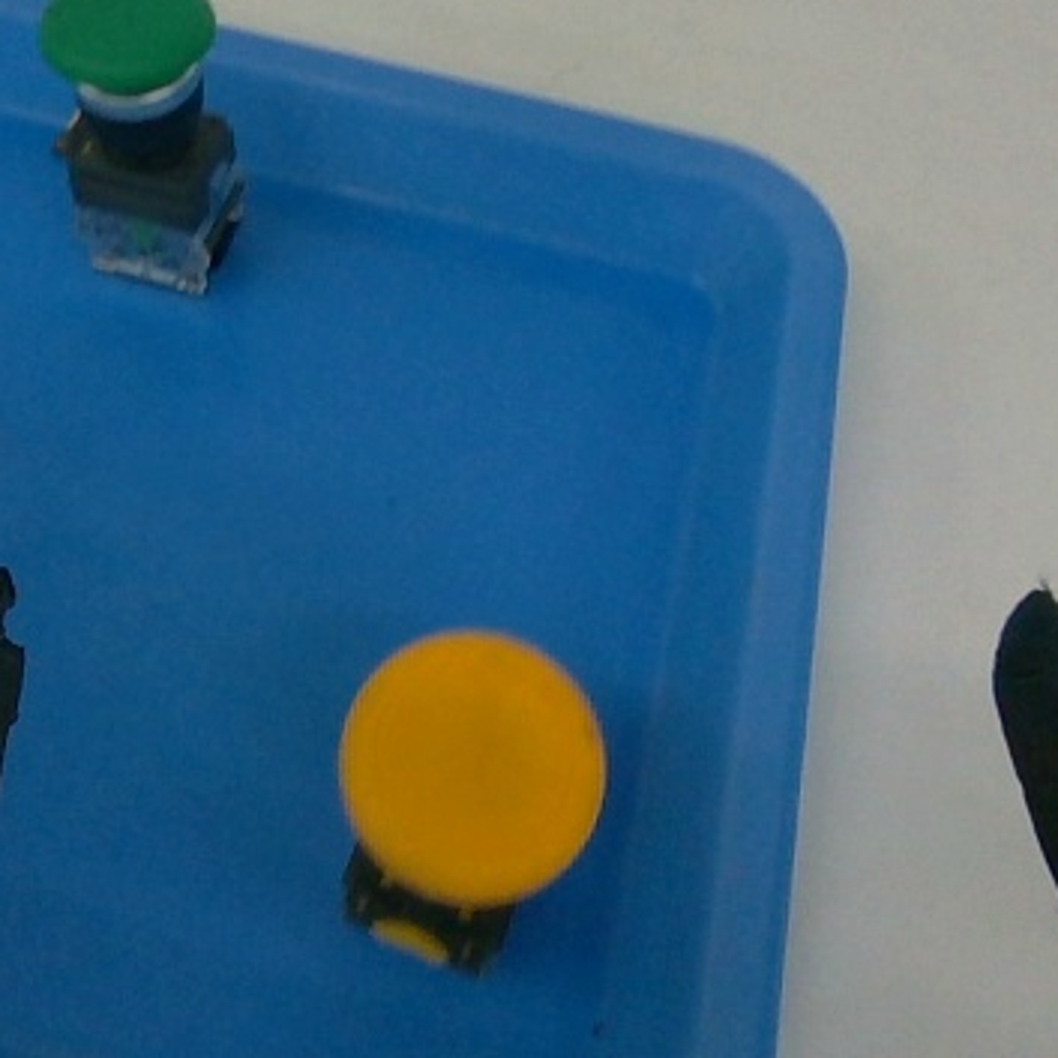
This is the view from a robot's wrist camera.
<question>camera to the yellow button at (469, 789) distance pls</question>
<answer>roughly 172 millimetres</answer>
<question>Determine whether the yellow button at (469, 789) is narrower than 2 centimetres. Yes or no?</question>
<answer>no</answer>
